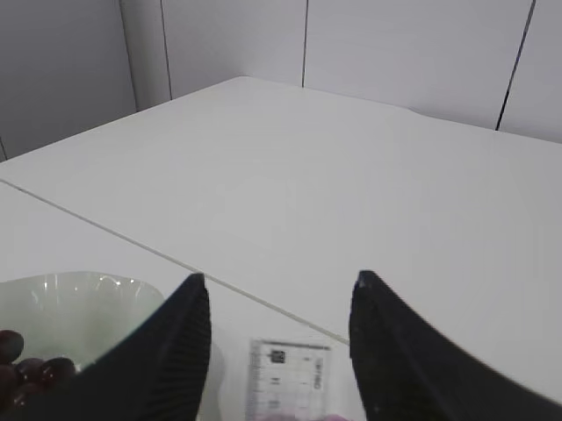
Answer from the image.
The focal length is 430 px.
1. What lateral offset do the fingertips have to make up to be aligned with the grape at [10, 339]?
14.6 cm to the left
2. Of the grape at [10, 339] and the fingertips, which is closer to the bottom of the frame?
the grape at [10, 339]
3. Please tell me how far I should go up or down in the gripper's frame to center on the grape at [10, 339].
9.9 cm down
